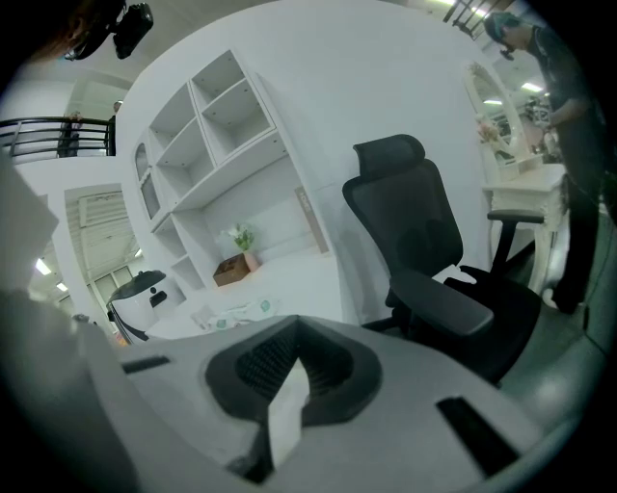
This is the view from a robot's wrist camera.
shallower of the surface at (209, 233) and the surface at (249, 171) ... The surface at (249, 171).
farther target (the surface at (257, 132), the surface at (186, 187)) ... The surface at (186, 187).
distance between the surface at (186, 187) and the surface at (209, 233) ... 33.1 cm.
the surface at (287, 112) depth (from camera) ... 58.6 cm.
